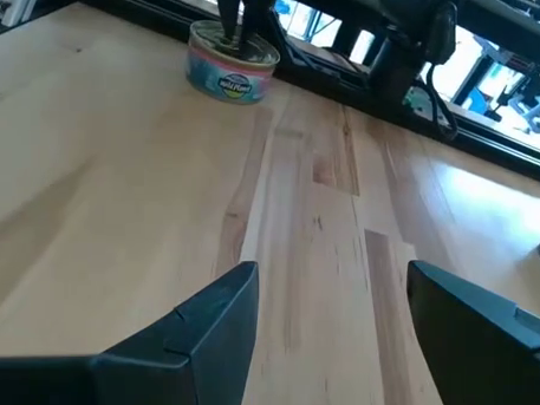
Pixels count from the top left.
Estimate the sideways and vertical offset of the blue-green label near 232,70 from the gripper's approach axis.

7.4 cm left; 5.3 cm up

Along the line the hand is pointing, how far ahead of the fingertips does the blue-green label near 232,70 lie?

roughly 27.1 cm

